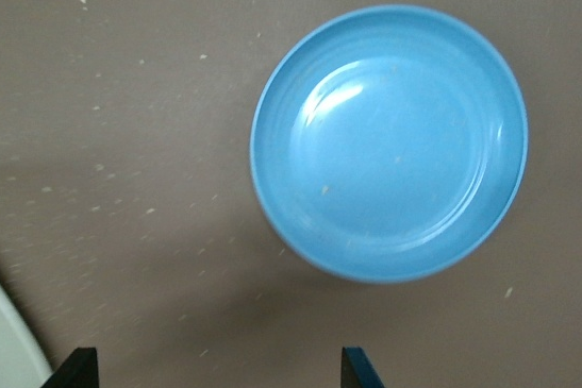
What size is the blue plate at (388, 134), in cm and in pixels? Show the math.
Actual span ≈ 20.0 cm
Opposite edges: (388, 5), (388, 282)
Span in the image = 282 - 5 = 277 px
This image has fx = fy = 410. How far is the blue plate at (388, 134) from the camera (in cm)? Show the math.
Depth = focal length × actual span / span in the image = 410 × 20.0 / 277 = 29.6 cm
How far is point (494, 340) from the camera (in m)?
0.338
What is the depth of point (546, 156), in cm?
31.8
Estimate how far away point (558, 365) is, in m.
0.338
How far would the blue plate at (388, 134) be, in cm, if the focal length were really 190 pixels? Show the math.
Depth = focal length × actual span / span in the image = 190 × 20.0 / 277 = 13.7 cm
